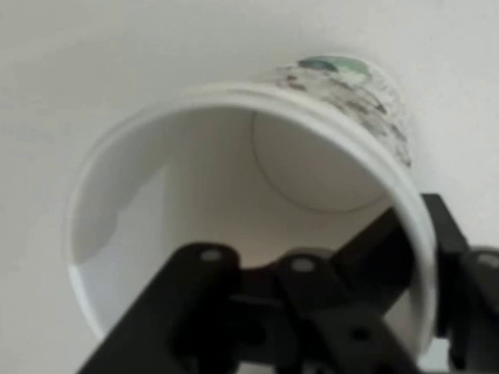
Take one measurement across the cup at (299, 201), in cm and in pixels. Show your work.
Actual size ≈ 8.7 cm
Endpoints: (74, 189), (425, 208)
Apparent size = √((425 - 74)² + (208 - 189)²) = 352 px
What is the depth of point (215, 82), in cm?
27.6
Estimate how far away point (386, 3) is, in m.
0.25
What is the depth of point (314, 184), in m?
0.27
